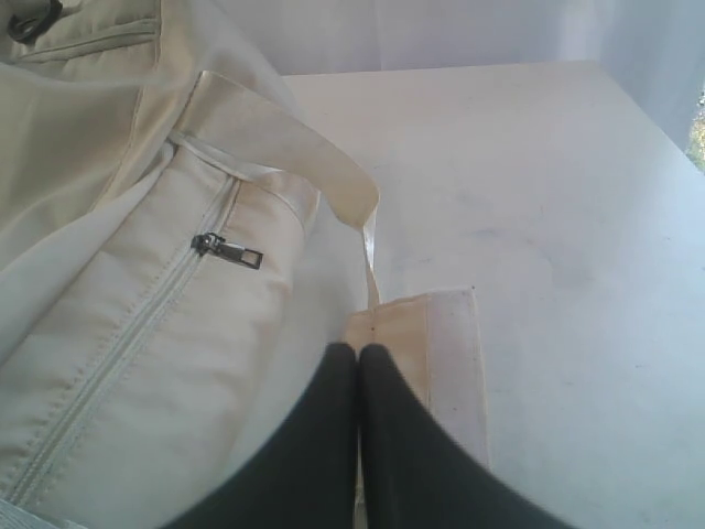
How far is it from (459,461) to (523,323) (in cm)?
27.5

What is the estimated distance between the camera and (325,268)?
0.382 metres

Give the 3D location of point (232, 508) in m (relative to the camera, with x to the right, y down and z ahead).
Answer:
(-0.013, 0.030, 0.061)

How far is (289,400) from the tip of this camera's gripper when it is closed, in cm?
18.5

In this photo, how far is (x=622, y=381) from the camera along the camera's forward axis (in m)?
0.295

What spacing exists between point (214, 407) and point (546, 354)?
7.43 inches

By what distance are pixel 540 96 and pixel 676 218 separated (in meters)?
0.239

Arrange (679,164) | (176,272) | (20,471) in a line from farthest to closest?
(679,164) → (176,272) → (20,471)

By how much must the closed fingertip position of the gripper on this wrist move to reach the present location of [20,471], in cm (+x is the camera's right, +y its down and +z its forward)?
(-11.0, 4.2, 6.0)

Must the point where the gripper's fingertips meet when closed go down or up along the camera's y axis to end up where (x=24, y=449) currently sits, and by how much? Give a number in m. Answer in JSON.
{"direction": "down", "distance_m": 0.036}

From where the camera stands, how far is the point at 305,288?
367 millimetres

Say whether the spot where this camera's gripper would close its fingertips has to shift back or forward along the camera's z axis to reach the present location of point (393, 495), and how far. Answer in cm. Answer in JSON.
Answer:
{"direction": "back", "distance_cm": 5.5}

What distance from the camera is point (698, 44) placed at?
2.250 ft

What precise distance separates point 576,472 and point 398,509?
0.233 m

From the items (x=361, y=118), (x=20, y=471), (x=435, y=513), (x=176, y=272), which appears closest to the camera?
(x=435, y=513)

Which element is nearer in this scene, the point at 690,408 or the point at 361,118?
the point at 690,408

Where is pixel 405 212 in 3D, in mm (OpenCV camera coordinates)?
(44, -23, 434)

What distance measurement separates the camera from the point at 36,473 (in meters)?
0.181

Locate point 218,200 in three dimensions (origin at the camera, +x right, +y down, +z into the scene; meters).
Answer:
(-0.076, -0.024, 0.312)

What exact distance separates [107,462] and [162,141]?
0.529ft

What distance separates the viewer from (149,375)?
22.2 centimetres

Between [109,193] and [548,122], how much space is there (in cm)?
42.7

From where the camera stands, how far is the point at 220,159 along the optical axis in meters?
0.316

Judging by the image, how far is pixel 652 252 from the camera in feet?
1.241

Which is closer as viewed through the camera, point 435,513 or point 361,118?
point 435,513

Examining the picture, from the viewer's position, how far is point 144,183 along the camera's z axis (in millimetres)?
277

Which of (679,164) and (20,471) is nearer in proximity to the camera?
(20,471)
